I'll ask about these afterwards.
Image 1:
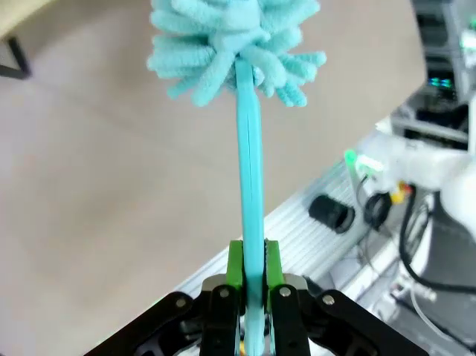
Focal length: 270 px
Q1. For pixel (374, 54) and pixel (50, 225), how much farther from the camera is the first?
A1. 17.0 centimetres

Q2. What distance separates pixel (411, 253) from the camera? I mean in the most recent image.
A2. 95.7 centimetres

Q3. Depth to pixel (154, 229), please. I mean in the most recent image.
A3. 36.7 centimetres

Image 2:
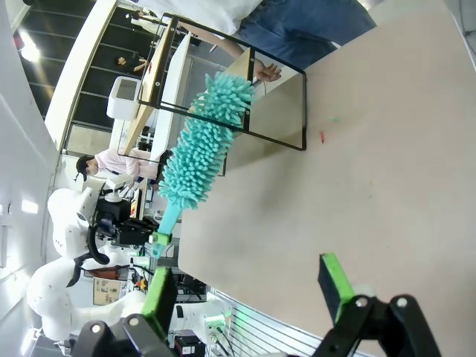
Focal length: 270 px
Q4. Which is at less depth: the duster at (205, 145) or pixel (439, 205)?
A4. pixel (439, 205)

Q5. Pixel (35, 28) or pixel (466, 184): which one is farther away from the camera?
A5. pixel (35, 28)

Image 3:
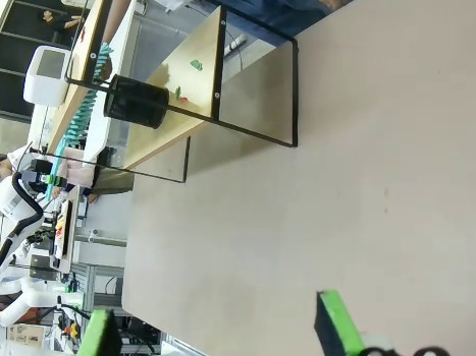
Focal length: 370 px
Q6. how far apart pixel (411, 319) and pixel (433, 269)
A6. 5.7 centimetres

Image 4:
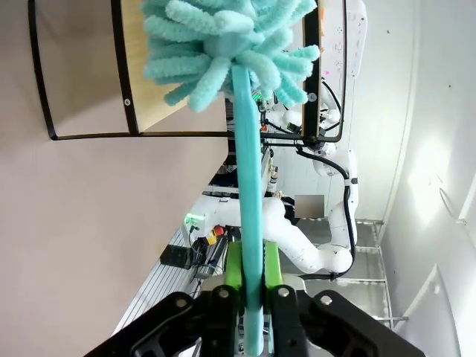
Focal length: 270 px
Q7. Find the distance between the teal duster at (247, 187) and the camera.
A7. 11.7 centimetres

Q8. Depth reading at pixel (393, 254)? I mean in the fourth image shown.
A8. 328.2 centimetres

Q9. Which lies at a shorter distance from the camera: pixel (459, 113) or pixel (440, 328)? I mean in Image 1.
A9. pixel (440, 328)

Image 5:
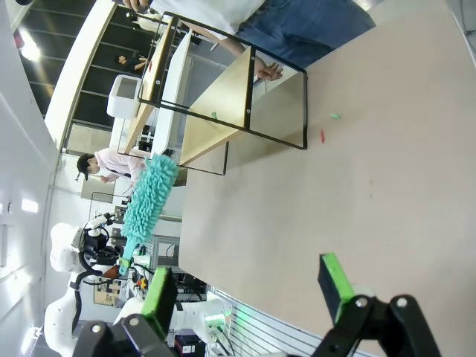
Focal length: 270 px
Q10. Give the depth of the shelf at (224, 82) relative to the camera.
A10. 55.5 centimetres

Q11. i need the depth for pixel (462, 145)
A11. 25.4 centimetres

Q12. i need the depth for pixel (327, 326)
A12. 42.0 centimetres

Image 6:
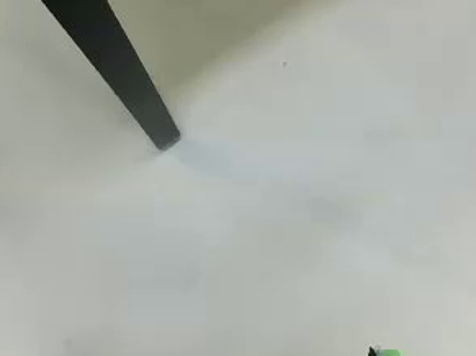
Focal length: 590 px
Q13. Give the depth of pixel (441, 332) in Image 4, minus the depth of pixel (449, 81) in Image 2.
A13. 148.7 centimetres

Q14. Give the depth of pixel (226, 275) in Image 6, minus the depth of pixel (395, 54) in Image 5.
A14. -13.4 centimetres

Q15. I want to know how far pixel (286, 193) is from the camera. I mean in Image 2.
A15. 60.1 centimetres

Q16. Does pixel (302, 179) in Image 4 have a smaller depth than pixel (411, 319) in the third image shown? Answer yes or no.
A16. no

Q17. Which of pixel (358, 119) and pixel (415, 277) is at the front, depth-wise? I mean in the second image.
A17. pixel (415, 277)

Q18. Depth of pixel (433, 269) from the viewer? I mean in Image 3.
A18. 34.0 centimetres

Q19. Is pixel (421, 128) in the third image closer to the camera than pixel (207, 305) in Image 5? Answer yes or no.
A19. yes

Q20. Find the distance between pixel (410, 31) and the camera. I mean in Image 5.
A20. 33.0 centimetres

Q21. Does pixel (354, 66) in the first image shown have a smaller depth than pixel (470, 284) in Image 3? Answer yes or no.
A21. no

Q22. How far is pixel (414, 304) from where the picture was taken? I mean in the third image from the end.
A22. 240.0 centimetres

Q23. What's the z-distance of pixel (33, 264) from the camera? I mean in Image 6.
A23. 23.1 centimetres

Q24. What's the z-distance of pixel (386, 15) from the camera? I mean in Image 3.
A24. 45.0 centimetres

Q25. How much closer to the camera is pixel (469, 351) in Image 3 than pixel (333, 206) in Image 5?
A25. 20.9 centimetres

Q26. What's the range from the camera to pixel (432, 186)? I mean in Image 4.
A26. 239.3 centimetres

